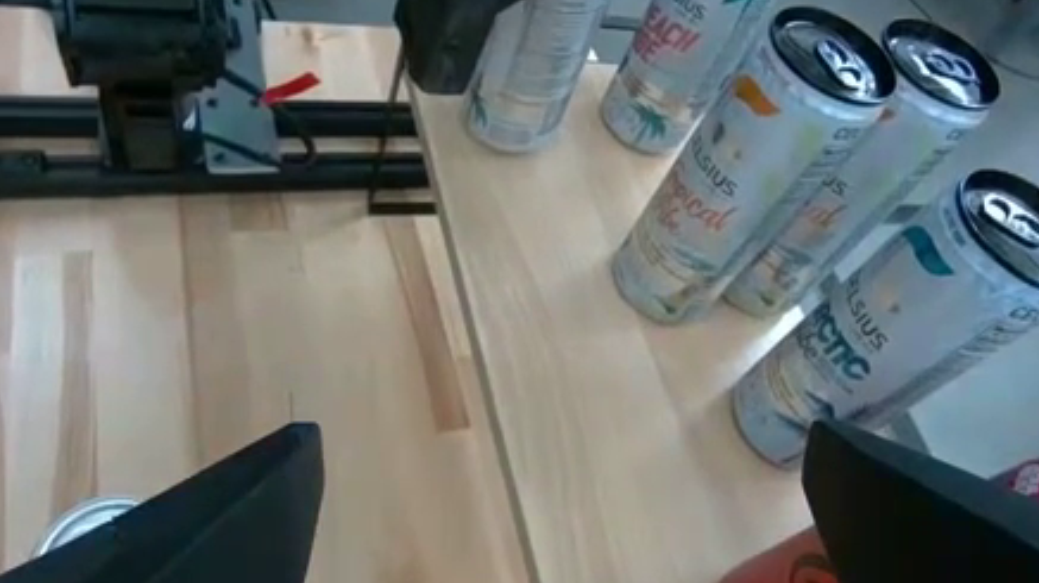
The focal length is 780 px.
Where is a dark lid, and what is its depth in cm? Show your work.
Position in the image: (823, 46)
Opposite edges: (780, 15), (888, 96)
Size in the image = √((888 − 780)² + (96 − 15)²) = 135 px
Actual size ≈ 5.1 cm
Depth = focal length × actual size ÷ size in the image = 780 × 5.1 ÷ 135 = 29.5 cm
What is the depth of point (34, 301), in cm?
46.6
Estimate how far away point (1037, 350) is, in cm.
200.6
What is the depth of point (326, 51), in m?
0.65
